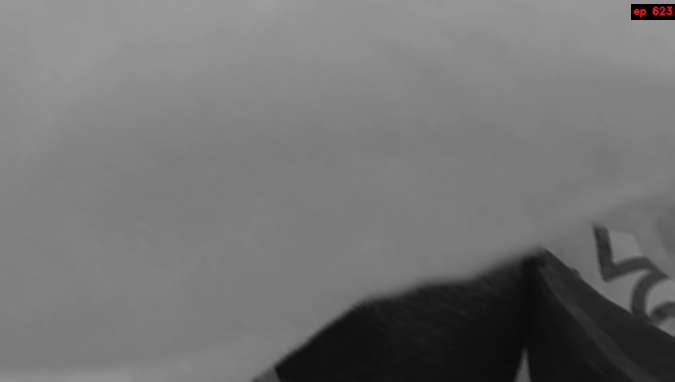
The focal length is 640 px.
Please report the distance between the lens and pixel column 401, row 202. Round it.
17 cm
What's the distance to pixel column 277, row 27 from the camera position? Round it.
18 cm
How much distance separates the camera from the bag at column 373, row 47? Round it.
18 cm
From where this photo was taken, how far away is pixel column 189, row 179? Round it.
17 cm
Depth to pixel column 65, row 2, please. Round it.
18 cm
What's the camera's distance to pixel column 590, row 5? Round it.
18 cm
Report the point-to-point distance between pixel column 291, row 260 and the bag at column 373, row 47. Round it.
6 cm
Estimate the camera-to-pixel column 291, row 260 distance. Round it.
16 cm
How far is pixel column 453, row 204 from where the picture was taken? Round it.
17 cm
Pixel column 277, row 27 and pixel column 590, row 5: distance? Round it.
9 cm
